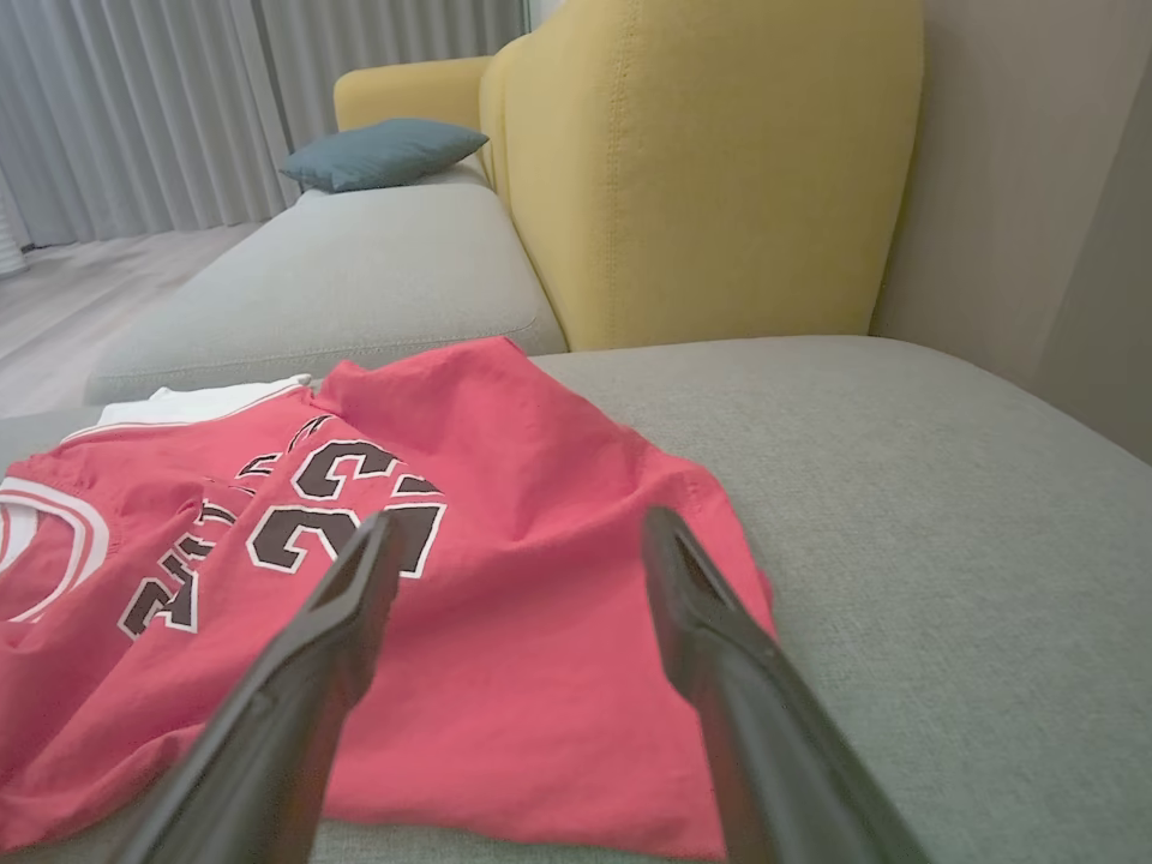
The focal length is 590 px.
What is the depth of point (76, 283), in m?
2.534
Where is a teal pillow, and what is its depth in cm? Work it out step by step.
Location: (387, 154)
Opposite edges: (294, 178), (477, 131)
Size in the image = sqrt((477 - 294)**2 + (178 - 131)**2) = 189 px
Real size ~ 53.7 cm
Distance = focal length * real size / size in the image = 590 * 53.7 / 189 = 167.6 cm
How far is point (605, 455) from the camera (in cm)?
29.8
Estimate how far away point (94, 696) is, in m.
0.201
